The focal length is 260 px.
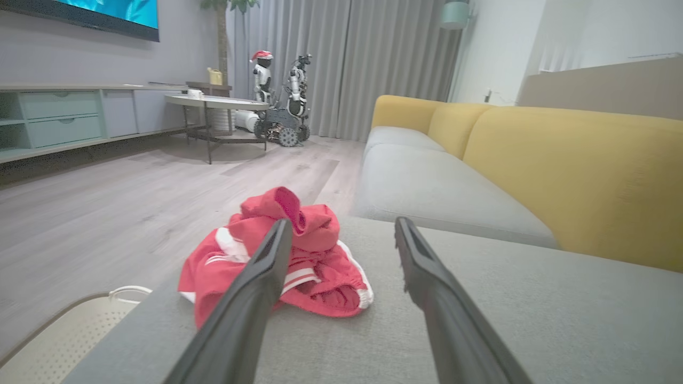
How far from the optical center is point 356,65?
3.427m

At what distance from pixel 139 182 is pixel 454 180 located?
1694 mm

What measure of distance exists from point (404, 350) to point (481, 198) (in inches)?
27.56

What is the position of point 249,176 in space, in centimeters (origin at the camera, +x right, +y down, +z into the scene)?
(-64.3, -18.9, 182.3)

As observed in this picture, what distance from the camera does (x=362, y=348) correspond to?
0.271 metres

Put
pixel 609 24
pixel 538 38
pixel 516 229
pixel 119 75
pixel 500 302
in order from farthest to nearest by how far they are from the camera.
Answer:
pixel 119 75, pixel 538 38, pixel 609 24, pixel 516 229, pixel 500 302

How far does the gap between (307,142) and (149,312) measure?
3.076m

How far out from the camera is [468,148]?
1611 mm

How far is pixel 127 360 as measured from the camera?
241 millimetres

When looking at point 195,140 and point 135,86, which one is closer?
point 135,86

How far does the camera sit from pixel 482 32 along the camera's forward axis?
2.491 metres

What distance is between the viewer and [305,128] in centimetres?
319.3

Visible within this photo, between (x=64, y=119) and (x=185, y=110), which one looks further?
(x=185, y=110)

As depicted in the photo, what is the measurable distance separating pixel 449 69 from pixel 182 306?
3.854 m

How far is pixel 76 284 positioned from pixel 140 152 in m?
1.637

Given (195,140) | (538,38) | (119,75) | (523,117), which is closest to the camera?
(523,117)

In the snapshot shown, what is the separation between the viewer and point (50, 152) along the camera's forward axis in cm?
134.2

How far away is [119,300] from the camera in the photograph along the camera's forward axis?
1.874 ft

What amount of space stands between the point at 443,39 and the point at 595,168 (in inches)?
128.20

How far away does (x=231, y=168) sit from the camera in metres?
1.953

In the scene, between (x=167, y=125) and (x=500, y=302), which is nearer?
(x=500, y=302)

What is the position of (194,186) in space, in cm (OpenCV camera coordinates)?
(-87.5, -10.0, 154.1)

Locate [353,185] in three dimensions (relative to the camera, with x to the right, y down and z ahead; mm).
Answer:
(89, -132, 1931)
